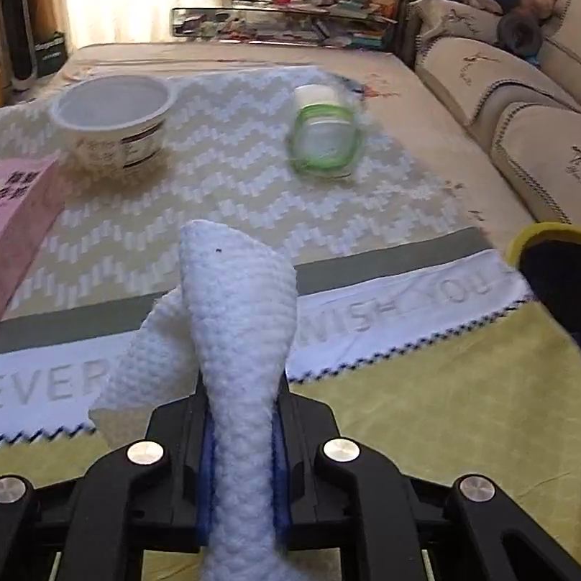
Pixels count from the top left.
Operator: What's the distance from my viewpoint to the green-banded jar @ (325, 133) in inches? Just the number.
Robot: 12.4
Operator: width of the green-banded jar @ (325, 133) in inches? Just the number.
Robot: 2.1
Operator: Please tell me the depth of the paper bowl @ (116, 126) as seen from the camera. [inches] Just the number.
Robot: 10.9
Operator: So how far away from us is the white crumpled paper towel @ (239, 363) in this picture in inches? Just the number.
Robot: 4.0
